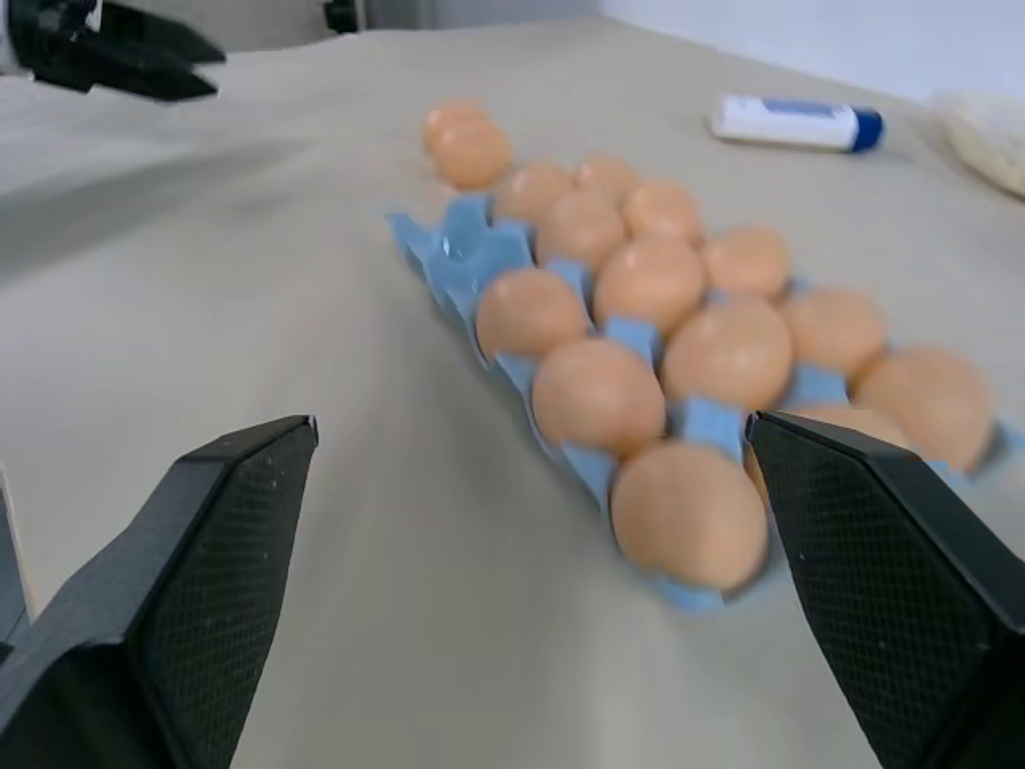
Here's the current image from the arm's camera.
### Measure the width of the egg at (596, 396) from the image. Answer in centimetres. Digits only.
4.2

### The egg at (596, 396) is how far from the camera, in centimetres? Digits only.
20.1

